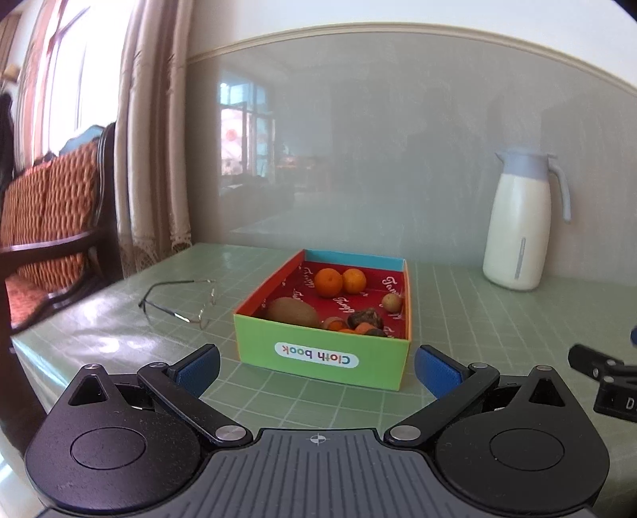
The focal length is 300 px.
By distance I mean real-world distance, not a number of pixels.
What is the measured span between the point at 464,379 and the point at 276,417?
18.0cm

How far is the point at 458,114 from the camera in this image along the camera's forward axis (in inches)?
20.56

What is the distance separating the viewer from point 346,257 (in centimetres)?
47.8

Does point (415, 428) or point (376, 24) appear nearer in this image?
point (415, 428)

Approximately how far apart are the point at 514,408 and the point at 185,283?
51.5 centimetres

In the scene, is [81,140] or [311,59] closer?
[311,59]

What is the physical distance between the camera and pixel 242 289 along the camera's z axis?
1.571ft

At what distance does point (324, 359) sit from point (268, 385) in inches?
2.36

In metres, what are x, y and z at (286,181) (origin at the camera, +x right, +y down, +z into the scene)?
(-0.076, -0.226, 0.689)

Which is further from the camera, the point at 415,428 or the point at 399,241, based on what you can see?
the point at 399,241

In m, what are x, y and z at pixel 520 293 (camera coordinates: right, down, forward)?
(0.385, 0.034, 0.469)

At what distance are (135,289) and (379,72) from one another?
2.183 ft

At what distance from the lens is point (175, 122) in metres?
0.633

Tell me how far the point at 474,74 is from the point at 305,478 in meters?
0.729

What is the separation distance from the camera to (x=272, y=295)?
0.378 m

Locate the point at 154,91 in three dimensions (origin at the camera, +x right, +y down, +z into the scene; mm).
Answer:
(-431, -486, 586)

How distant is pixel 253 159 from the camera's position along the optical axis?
0.693 m

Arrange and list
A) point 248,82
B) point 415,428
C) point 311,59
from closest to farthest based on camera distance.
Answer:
point 415,428 < point 311,59 < point 248,82

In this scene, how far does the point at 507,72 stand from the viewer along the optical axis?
1.455 feet

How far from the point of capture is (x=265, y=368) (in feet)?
0.956

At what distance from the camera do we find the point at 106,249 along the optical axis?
707 mm

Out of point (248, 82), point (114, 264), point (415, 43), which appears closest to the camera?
point (415, 43)

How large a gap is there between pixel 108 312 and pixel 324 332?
34.3 cm
